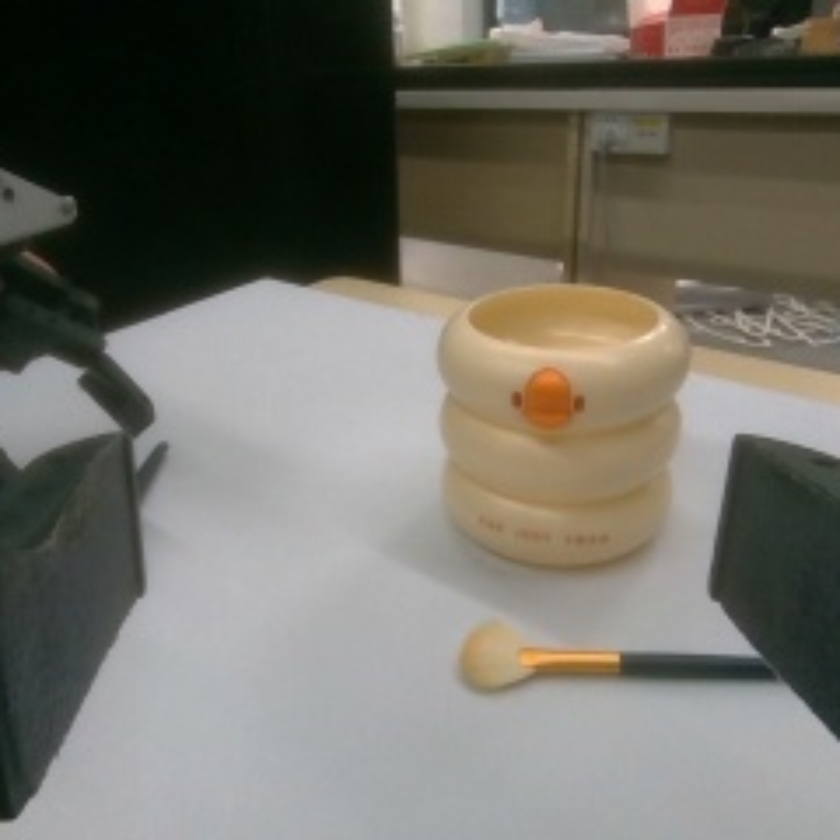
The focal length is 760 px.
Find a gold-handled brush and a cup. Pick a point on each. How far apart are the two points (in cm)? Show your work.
Gold-handled brush: pixel (498, 659), depth ≈ 27.0 cm
Cup: pixel (565, 355), depth ≈ 28.1 cm
Gap across the image ≈ 11.3 cm
Depth gap = 28.1 − 27.0 = 1.1 cm
Total distance = √(gap across the image² + depth gap²) = √(11.3² + 1.1²) = 11.4 cm
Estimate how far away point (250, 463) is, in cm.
42.6
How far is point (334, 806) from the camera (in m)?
0.23
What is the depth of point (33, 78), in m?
0.75
